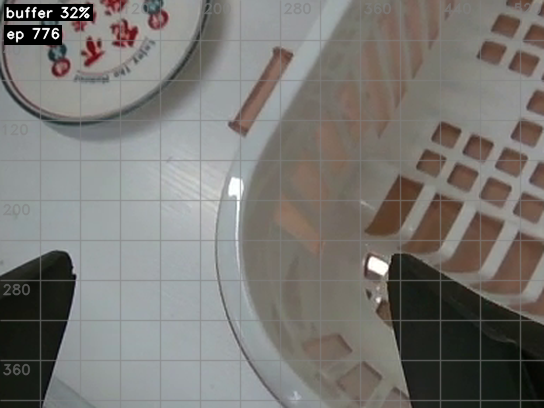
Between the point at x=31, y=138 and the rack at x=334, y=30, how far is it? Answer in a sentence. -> As the crow flies, the rack at x=334, y=30 to the point at x=31, y=138 is 0.323 m.
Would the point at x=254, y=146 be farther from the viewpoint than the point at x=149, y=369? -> no
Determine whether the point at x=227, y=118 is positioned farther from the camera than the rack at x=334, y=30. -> yes
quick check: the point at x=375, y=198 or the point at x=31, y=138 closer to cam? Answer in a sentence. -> The nearer to the camera, of the point at x=375, y=198 and the point at x=31, y=138, is the point at x=375, y=198.
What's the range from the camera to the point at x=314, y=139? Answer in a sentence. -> The distance from the camera to the point at x=314, y=139 comes out to 0.261 m.
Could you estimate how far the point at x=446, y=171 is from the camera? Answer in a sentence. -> The depth of the point at x=446, y=171 is 0.362 m.
